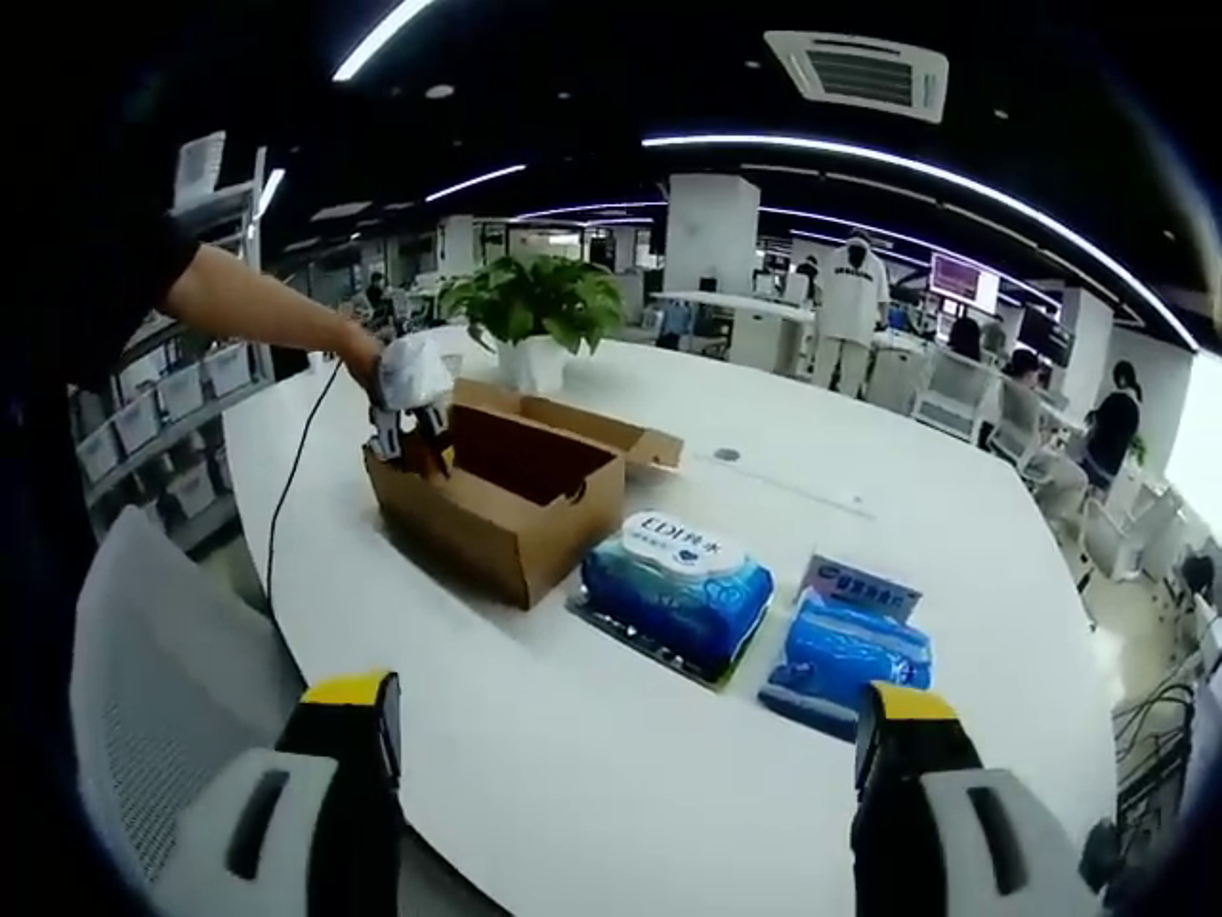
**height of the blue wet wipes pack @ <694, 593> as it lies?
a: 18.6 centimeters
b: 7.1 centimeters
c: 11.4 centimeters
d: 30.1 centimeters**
b

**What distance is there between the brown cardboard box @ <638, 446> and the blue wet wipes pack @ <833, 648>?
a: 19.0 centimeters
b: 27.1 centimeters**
b

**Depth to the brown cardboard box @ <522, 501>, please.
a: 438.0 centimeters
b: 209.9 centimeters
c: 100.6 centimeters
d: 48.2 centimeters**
d

